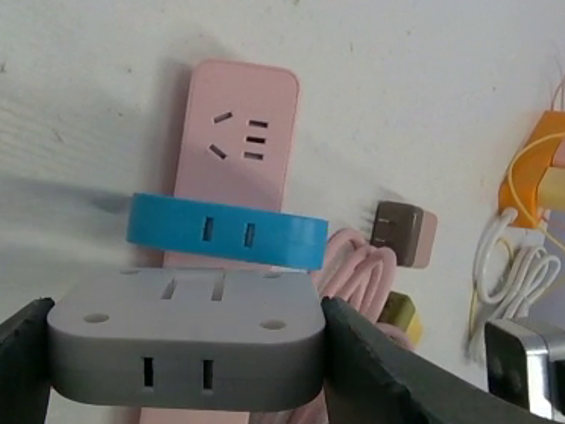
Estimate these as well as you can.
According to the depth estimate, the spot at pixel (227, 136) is 22.3 centimeters from the camera.
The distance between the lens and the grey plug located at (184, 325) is 12.3 centimeters.
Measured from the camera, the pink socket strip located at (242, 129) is 22.4 centimeters away.
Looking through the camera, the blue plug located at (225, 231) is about 18.6 centimeters away.
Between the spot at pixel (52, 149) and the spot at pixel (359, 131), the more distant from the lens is the spot at pixel (359, 131).
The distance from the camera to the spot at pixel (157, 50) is 23.4 centimeters.
